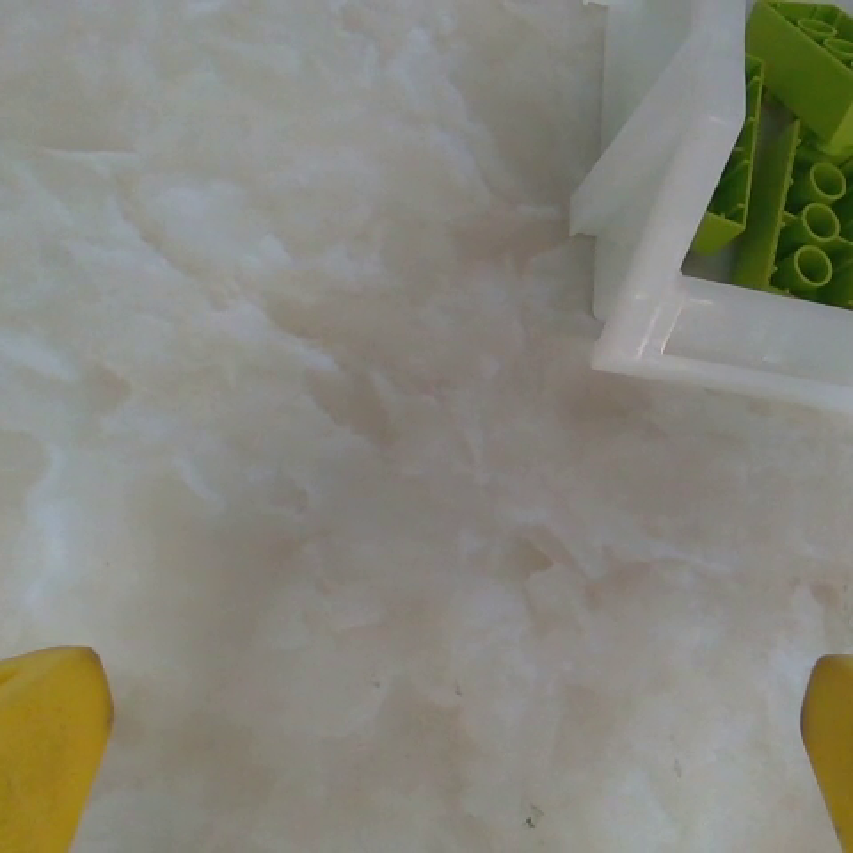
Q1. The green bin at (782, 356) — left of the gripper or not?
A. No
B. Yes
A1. A

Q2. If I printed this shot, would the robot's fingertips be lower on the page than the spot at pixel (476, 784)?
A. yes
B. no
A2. B

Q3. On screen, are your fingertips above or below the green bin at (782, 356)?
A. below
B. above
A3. A

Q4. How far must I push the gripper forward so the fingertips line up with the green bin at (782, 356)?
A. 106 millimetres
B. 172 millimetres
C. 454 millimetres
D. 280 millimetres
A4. A

